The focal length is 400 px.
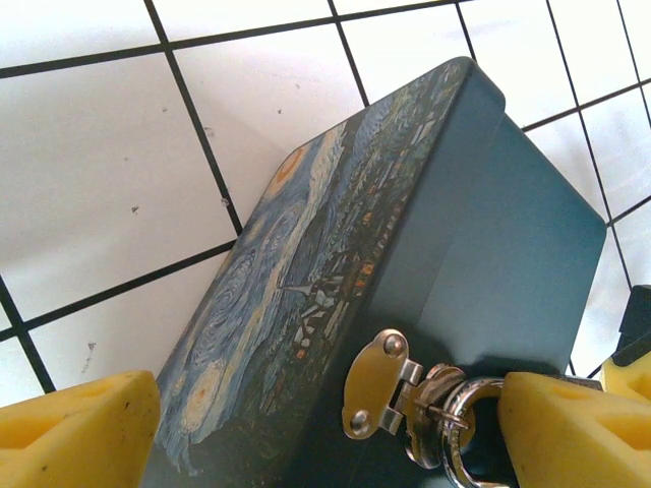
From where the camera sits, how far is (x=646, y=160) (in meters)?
0.366

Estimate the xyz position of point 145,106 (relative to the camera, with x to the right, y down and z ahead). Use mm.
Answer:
(-83, -65, 186)

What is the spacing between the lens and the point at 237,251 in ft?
0.617

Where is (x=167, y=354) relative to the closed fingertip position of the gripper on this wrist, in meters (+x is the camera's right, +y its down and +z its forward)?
(-0.074, 0.016, 0.092)

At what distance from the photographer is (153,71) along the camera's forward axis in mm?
188

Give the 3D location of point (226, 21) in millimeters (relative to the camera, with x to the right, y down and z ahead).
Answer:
(-50, -115, 204)

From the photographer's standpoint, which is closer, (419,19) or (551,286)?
(551,286)

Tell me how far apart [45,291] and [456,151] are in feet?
0.553

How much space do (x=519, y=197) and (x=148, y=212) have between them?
0.505 ft

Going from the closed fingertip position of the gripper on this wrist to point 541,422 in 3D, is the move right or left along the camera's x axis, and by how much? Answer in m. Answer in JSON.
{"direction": "right", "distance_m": 0.041}

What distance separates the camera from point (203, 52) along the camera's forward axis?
19.9cm

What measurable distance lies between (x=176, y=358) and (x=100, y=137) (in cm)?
10.4

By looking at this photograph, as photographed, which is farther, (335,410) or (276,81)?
(276,81)

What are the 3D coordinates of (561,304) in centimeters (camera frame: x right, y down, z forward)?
(6.9, 1.7, 11.6)

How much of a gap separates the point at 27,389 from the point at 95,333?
31 millimetres

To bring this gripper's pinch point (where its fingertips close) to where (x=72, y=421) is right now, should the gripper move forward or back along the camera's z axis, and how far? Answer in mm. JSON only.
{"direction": "back", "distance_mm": 26}

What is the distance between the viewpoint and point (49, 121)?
0.556 ft

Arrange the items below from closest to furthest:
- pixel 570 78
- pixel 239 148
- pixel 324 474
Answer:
pixel 324 474 < pixel 239 148 < pixel 570 78

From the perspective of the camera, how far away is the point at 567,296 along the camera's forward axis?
0.383 ft

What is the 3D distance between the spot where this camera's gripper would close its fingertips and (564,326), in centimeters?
7.3

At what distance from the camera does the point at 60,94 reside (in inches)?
6.76

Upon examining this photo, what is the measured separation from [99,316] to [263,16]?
171 millimetres

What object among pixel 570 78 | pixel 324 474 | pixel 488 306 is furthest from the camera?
pixel 570 78

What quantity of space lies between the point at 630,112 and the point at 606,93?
36 millimetres

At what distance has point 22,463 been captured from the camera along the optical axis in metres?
0.057

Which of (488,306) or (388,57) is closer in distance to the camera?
(488,306)

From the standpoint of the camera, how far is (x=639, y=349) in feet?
0.470
